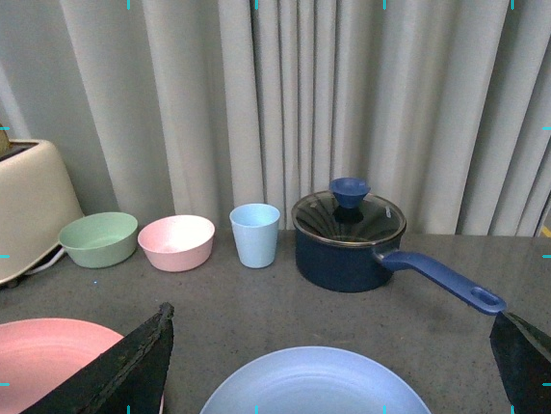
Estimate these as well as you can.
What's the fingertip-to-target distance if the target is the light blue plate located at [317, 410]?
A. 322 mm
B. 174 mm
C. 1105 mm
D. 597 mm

A

